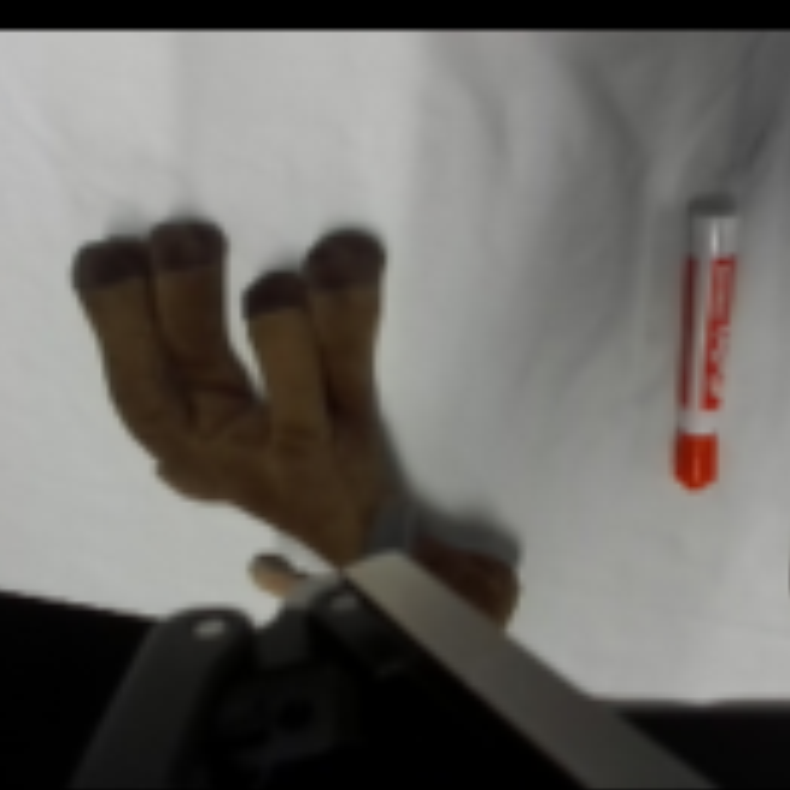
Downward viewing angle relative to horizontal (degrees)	65
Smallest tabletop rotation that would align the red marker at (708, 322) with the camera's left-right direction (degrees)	85
